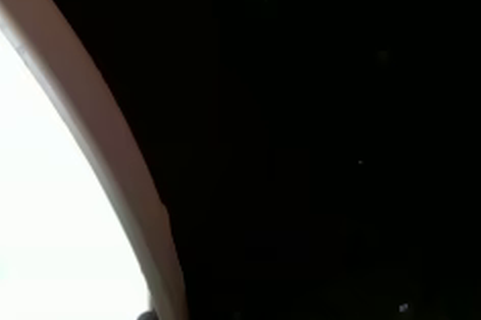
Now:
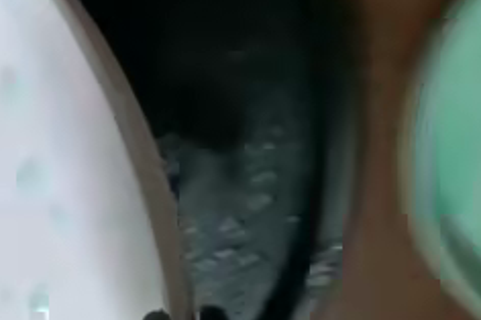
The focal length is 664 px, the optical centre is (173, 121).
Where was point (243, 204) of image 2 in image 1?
out of view
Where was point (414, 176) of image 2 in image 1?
out of view
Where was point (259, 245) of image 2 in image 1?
out of view
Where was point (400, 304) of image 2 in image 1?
out of view
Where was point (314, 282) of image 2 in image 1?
out of view
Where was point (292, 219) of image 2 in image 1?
out of view
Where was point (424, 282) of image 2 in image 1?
out of view
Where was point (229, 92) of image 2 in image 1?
out of view
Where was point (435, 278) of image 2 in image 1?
out of view
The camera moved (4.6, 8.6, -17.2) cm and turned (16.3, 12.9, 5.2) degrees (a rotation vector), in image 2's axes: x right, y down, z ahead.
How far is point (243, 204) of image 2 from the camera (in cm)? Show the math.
Match in image 1: out of view, so can't triangulate
Depth by eye ~ 26.3 cm
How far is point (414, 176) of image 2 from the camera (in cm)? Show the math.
Match in image 1: out of view, so can't triangulate
Depth by eye ~ 25.6 cm
